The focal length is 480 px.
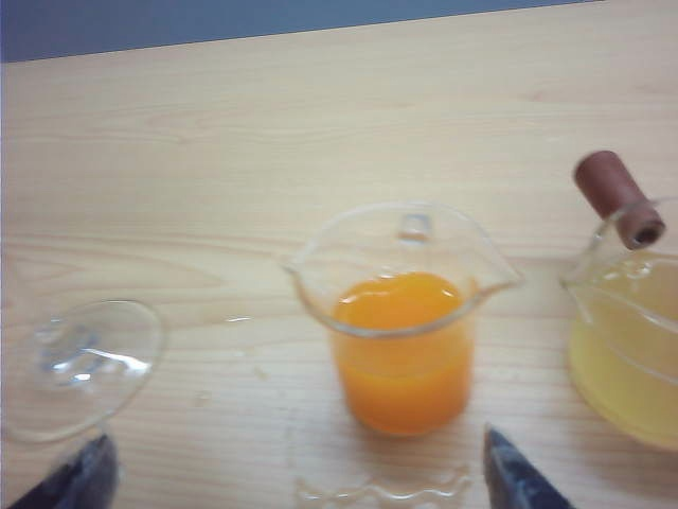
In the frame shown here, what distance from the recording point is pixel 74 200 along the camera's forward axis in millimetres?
328

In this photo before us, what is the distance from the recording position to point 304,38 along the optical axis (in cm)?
50.8

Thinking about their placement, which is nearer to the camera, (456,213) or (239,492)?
(239,492)

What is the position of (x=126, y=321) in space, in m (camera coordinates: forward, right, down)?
(0.231, -0.104, 0.033)

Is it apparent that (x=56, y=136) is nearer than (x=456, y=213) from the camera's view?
No

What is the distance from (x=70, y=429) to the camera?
190 mm

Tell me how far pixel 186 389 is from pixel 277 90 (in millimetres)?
293

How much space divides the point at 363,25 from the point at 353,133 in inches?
9.02

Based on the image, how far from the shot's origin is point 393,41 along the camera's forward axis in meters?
0.461

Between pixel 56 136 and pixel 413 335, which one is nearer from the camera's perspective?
pixel 413 335

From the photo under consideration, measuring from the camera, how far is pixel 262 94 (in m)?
0.415

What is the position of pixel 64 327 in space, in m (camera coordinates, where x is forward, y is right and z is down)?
(0.234, -0.136, 0.036)

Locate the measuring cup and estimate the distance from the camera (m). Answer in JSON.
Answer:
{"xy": [403, 319], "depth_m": 0.156}

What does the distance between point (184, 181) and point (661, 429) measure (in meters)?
0.288

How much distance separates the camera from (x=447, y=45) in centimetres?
43.2

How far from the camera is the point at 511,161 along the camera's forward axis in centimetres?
28.3

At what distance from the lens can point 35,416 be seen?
197mm

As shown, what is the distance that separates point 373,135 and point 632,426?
0.237 meters
